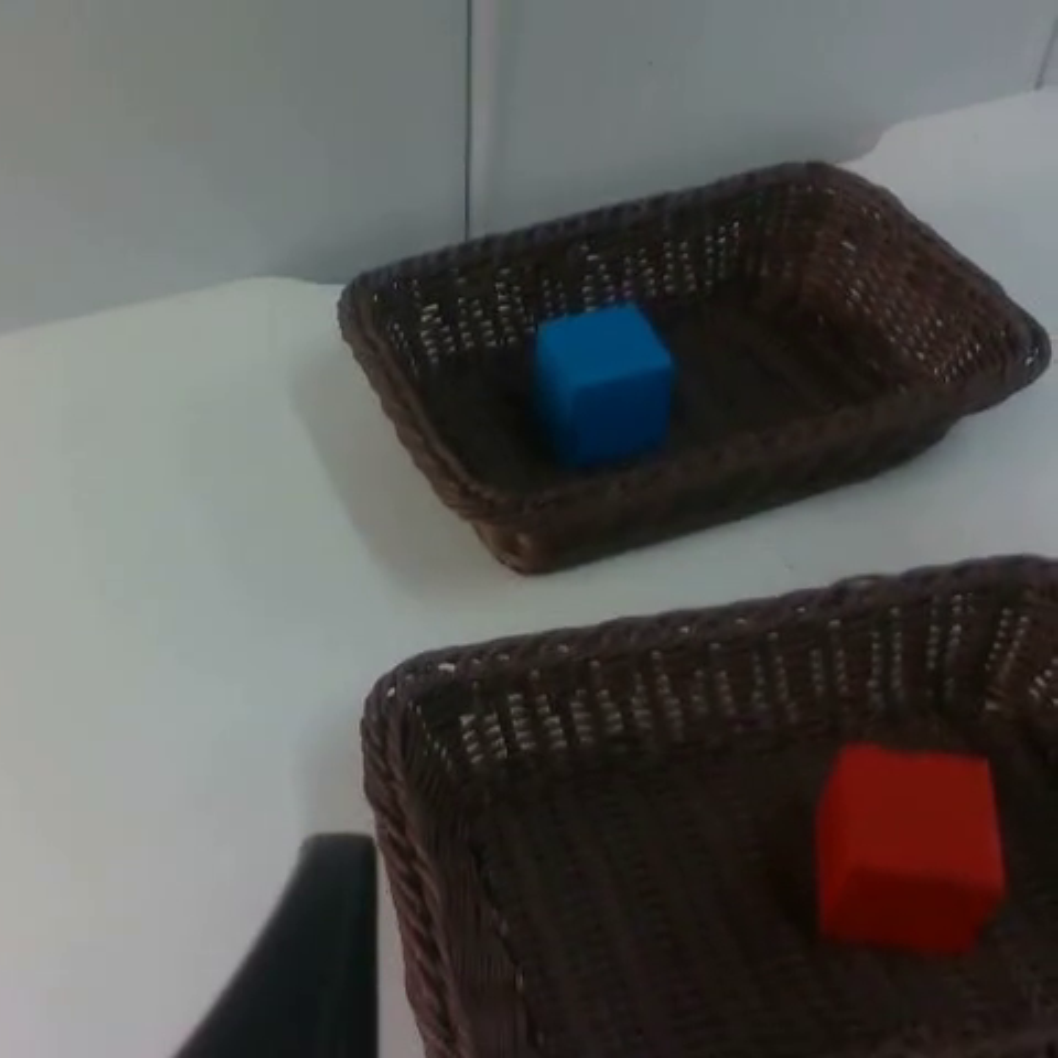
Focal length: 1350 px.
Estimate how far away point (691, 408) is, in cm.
66.6
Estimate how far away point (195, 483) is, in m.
0.671
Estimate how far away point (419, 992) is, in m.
0.418
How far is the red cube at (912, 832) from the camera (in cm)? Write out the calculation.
Physical size ~ 6.7 cm
Endpoints: (899, 948), (921, 753)
Size in the image = sqrt((921 - 899)**2 + (948 - 753)**2) = 196 px
Distance = focal length * physical size / size in the image = 1350 * 6.7 / 196 = 46.1 cm
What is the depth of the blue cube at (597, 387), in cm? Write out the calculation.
Physical size ~ 6.4 cm
Endpoints: (537, 397), (674, 375)
Size in the image = sqrt((674 - 537)**2 + (397 - 375)**2) = 139 px
Distance = focal length * physical size / size in the image = 1350 * 6.4 / 139 = 62.2 cm
